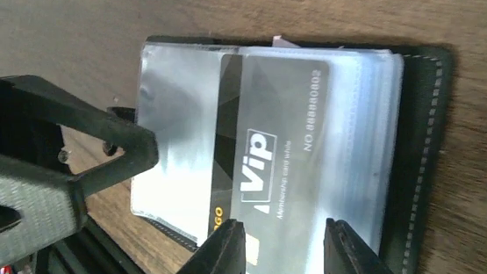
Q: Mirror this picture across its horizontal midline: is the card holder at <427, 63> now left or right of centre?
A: Right.
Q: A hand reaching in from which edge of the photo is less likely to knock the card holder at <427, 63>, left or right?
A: Left.
